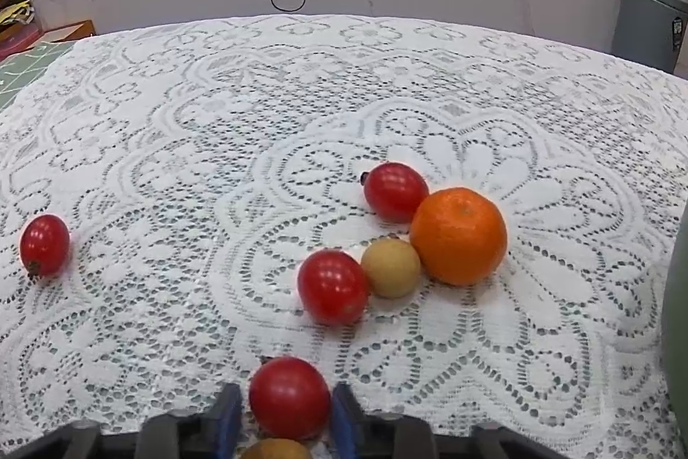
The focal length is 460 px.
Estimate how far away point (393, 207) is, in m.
0.215
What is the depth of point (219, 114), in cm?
31.6
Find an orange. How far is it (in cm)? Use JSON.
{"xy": [460, 239], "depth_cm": 17.6}
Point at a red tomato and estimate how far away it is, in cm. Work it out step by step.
Position in the image: (288, 392)
Endpoints: (286, 437), (293, 358)
Apparent size = √((293 − 286)² + (437 − 358)²) = 79 px
Physical size ≈ 2.6 cm
Depth = focal length × physical size ÷ apparent size = 460 × 2.6 ÷ 79 = 15.1 cm
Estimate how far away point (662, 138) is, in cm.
26.4
